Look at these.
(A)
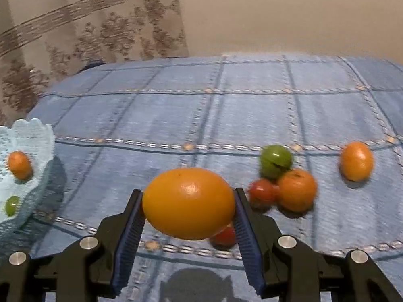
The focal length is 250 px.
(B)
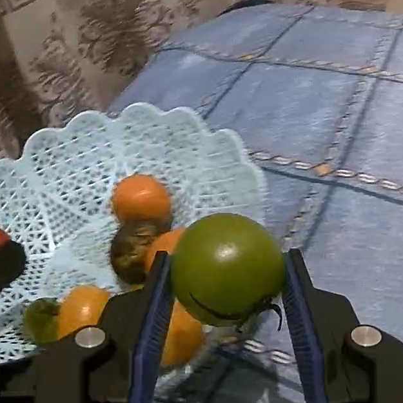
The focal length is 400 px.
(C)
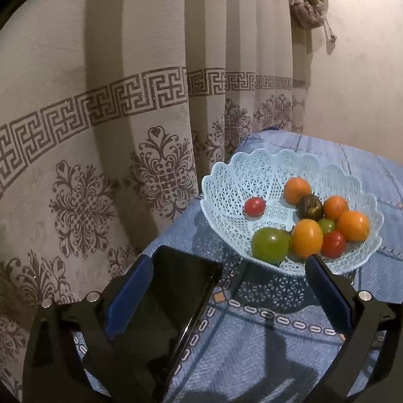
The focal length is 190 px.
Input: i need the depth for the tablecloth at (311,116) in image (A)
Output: It's about 295 mm away.
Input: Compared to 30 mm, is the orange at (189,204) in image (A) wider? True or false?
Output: true
